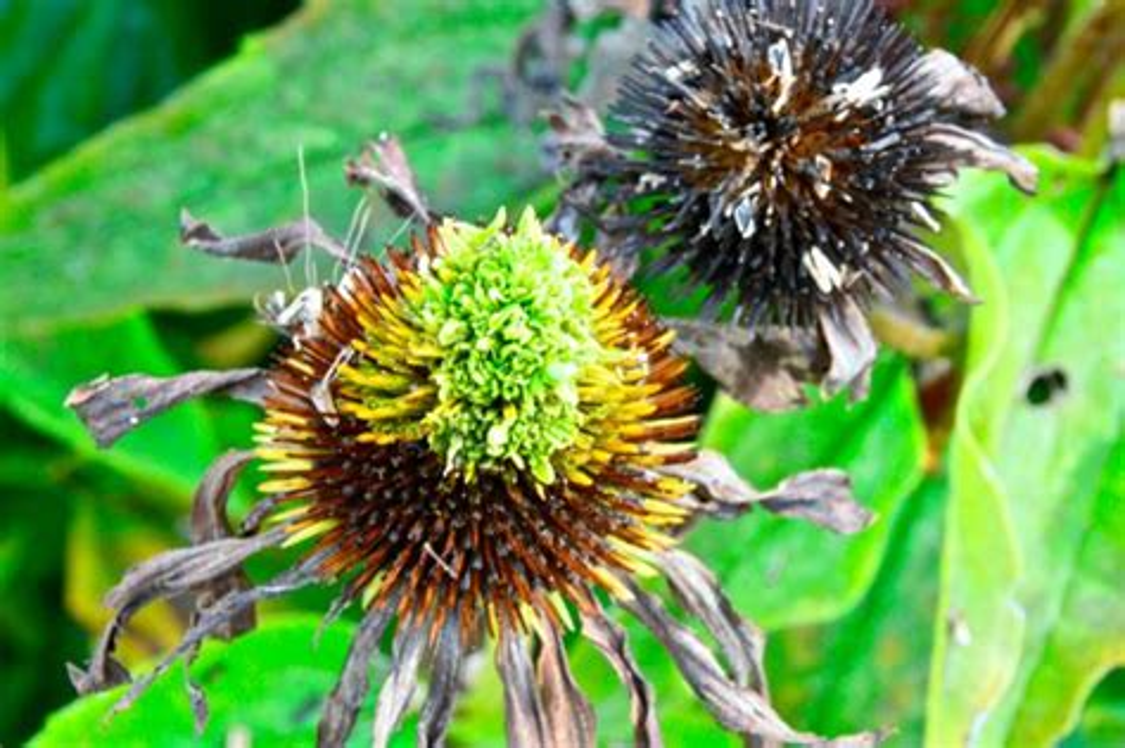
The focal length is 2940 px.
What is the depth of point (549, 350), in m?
0.216
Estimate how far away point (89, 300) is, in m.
0.297
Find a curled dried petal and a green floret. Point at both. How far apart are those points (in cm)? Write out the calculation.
Curled dried petal: at (155, 397), depth ≈ 24.2 cm
Green floret: at (506, 345), depth ≈ 21.5 cm
Gap across the image ≈ 3.0 cm
Depth gap = 24.2 - 21.5 = 2.7 cm
Distance = √(gap across the image² + depth gap²) = √(3.0² + 2.7²) = 4.0 cm
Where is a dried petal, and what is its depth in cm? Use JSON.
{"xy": [782, 499], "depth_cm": 24.8}
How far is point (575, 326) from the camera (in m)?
0.218
